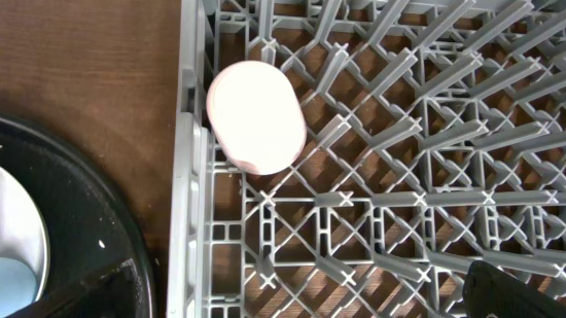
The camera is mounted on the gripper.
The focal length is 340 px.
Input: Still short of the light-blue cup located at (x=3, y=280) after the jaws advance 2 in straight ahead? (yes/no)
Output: Yes
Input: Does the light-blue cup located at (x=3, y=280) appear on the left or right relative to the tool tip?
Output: Left
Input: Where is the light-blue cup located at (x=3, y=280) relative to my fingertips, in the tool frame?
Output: 8.4 in left; 4.4 in down; 4.2 in forward
